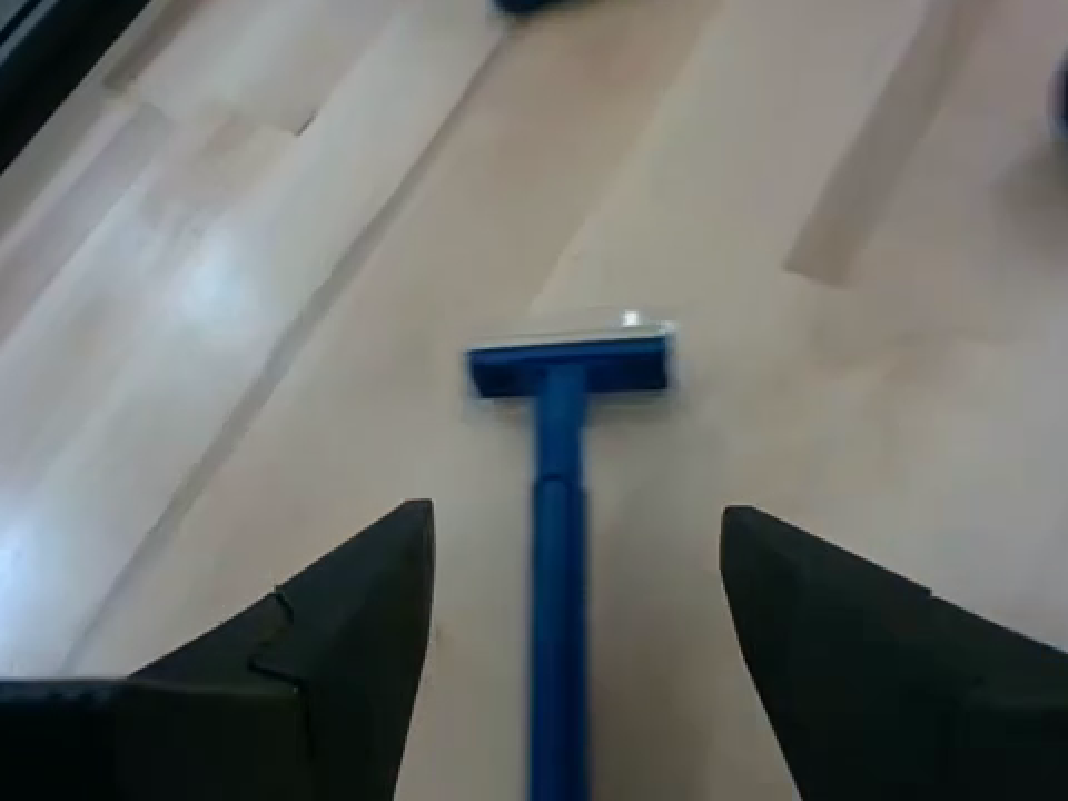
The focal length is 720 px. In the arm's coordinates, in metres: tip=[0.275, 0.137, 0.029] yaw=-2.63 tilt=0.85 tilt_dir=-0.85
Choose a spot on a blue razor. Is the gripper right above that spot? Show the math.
Blue razor: at (559, 446)
Spot straight below the gripper: (595, 560)
Gap right in the picture ~ -0.005 m
Gap up in the picture ~ 0.020 m
Picture right, in the arm's axes = (cos(yaw), sin(yaw)) = (cos(-2.63), sin(-2.63)) = (-0.872, -0.490)
Picture up, in the arm's axes = (-sin(yaw), cos(yaw)) = (0.490, -0.872)
Move = gap right * picture right + gap up * picture up = -0.005 * (-0.872, -0.490) + 0.020 * (0.490, -0.872) = (0.014, -0.015) m
New position = tip + move = (0.275, 0.137) + (0.014, -0.015) = (0.289, 0.122) m
Length of the move = sqrt(0.014**2 + (-0.015)**2) = 0.021 m
Lined up (within 0.02 m)? 0.021 >= 0.02, so no
